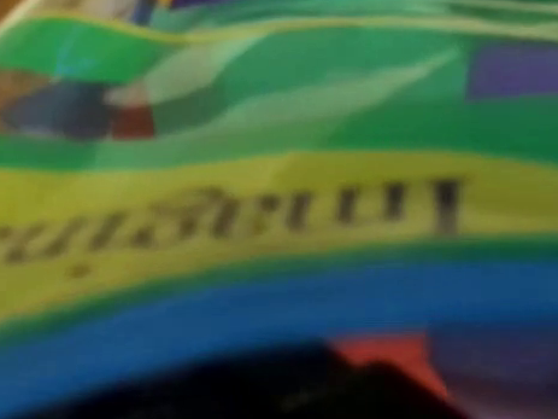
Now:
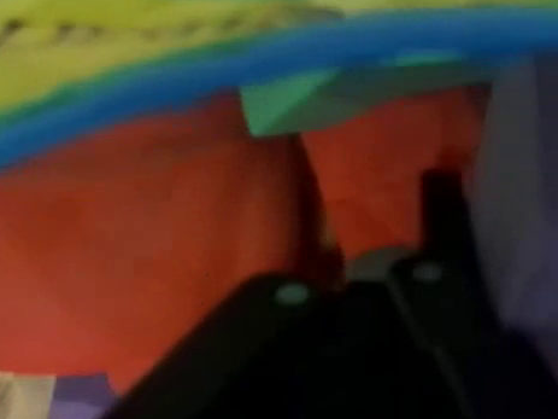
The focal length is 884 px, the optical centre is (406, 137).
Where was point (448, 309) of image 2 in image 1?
on the gripper
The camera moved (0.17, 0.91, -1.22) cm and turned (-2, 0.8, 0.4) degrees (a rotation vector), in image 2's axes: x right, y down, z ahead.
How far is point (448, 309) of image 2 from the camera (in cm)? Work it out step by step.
In image 1: it moves with the camera, so can't triangulate
Depth by eye ≈ 11.6 cm
